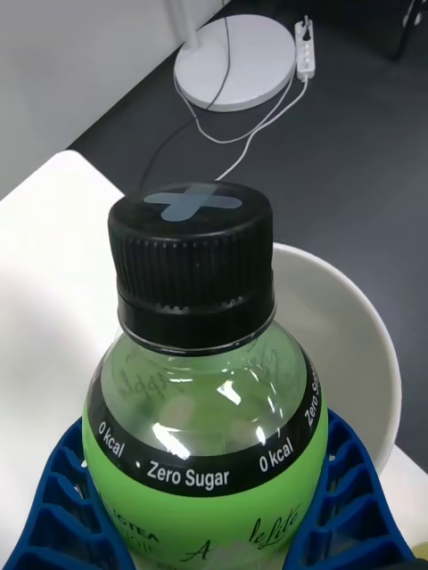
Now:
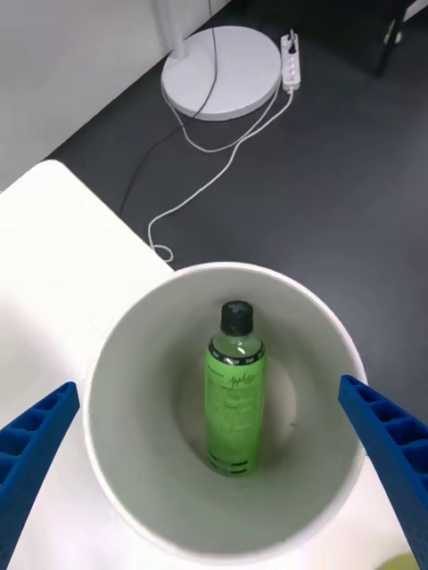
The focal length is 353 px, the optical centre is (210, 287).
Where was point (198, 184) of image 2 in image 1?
[212, 176]
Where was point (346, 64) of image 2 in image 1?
[362, 50]
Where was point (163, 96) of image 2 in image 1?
[176, 88]
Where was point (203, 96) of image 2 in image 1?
[216, 87]
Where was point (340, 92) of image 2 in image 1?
[356, 79]
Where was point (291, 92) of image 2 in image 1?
[305, 80]
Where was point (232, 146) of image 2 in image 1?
[246, 137]
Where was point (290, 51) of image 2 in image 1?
[304, 38]
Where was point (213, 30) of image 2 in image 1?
[226, 20]
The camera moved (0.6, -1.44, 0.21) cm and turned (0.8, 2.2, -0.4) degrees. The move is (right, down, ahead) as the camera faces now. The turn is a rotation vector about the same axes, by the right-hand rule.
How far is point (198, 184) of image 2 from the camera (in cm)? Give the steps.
In image 1: (212, 176)
Lens distortion: small
Corrected for the turn = (212, 176) rotated by (-0.8, -2.2, 0.4) degrees = (199, 181)
Shift in y = 181 - 184 = -3 px, too small to triangulate
Depth ≈ 148.7 cm
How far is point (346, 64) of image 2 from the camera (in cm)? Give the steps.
In image 1: (362, 50)
Lens distortion: too large to triangulate
Depth ≈ 161.8 cm
